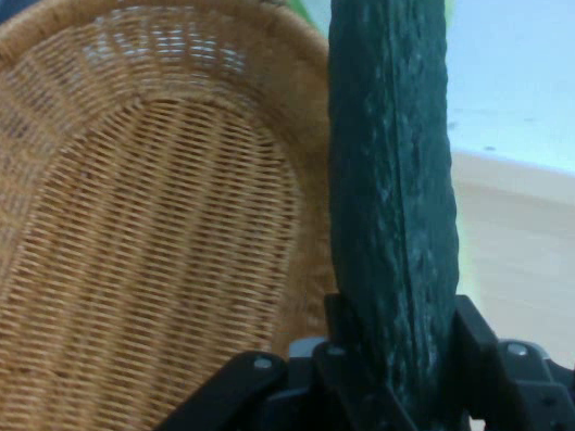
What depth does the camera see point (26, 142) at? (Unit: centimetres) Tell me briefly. The depth of point (26, 142) is 43.0 centimetres.
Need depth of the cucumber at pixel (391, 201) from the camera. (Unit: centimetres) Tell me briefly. Along the camera's viewing axis, the cucumber at pixel (391, 201) is 15.0 centimetres out.
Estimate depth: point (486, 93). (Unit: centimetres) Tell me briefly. Along the camera's viewing axis, point (486, 93) is 45.8 centimetres out.
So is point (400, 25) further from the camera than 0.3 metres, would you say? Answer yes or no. No
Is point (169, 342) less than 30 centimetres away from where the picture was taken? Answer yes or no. No
